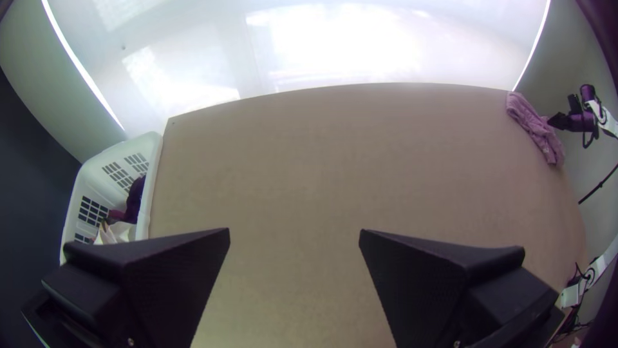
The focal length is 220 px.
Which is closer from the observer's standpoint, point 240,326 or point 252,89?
point 240,326

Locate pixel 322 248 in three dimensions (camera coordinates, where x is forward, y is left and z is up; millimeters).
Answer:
(309, -42, -101)

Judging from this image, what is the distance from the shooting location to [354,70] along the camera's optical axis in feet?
2.234

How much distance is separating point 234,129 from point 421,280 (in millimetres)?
439

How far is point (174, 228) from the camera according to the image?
0.346 metres

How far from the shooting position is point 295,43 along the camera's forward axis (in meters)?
0.586

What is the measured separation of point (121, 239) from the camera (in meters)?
0.376

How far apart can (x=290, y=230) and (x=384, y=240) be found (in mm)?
254

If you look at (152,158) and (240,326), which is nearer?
(240,326)

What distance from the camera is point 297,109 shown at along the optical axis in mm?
452

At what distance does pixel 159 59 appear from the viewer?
21.07 inches

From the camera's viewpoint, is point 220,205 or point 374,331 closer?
point 374,331

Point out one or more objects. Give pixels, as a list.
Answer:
- t-shirt (537,128)

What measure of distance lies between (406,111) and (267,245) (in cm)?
39.2

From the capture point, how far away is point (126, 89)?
58.5 centimetres

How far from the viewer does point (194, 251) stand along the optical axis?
73 mm

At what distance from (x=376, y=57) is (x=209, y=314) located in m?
0.819

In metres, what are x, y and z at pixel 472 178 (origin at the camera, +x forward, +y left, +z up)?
(0.330, -0.350, 0.000)
